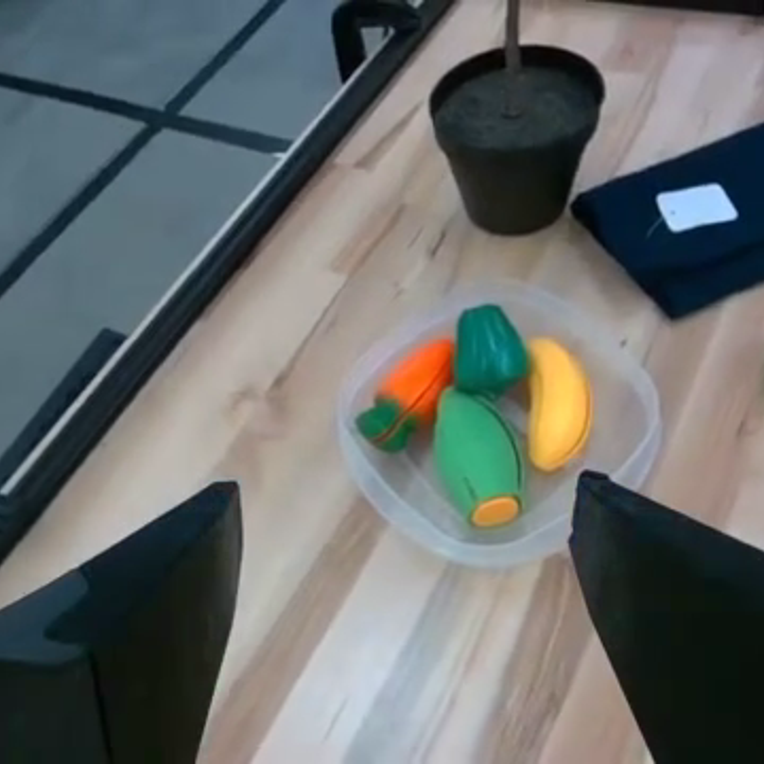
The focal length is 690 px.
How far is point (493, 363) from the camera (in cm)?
41.9
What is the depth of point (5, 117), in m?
2.429
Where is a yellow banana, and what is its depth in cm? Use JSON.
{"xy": [559, 404], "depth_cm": 41.6}
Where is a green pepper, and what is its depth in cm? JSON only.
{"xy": [491, 344], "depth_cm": 42.2}
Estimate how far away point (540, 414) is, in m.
0.418
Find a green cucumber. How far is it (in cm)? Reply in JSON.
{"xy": [478, 450], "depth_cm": 39.7}
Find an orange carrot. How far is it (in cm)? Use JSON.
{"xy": [414, 387], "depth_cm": 43.8}
